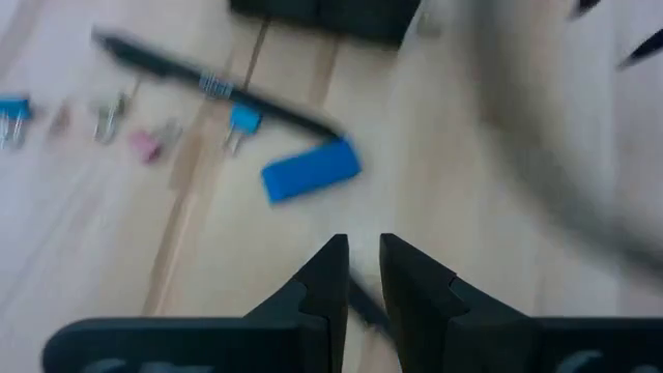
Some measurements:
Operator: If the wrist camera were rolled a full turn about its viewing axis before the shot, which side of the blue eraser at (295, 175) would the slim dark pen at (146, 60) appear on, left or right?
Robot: left
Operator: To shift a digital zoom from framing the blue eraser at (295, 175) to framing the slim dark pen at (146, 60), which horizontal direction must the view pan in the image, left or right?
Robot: left
